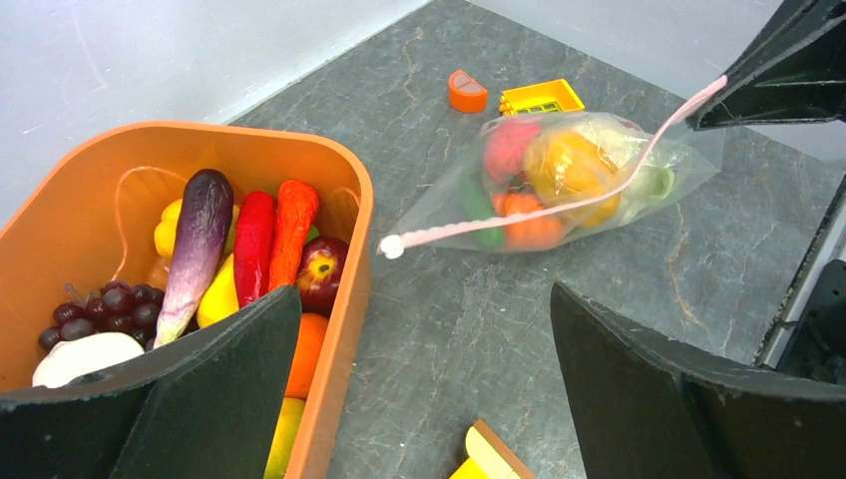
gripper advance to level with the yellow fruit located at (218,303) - 11.2 centimetres
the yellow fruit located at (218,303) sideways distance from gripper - 17.7 centimetres to the left
